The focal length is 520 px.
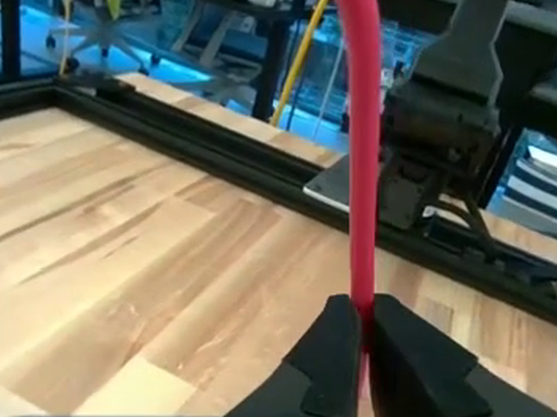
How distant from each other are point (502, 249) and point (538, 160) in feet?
8.954

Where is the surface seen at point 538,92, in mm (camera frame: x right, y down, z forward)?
(361, -161, 700)

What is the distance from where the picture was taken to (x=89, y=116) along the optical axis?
0.527m

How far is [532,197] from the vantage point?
282.4 centimetres

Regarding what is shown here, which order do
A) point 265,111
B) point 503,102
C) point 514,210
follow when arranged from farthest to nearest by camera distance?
point 514,210 > point 265,111 > point 503,102

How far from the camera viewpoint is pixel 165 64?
3.293 meters

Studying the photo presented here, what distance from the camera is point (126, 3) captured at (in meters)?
3.126

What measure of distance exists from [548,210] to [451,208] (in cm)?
271.1

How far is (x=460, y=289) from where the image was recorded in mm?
416

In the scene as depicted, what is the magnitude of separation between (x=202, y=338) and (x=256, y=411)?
252mm

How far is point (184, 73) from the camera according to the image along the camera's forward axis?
3.175 metres

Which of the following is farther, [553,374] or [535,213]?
[535,213]

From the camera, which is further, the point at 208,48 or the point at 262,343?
the point at 208,48

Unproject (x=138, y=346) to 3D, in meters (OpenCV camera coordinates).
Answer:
(-0.077, 0.076, 0.284)

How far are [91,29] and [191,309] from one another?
3.306 metres

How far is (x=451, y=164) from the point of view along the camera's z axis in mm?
407

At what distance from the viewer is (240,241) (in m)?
0.401
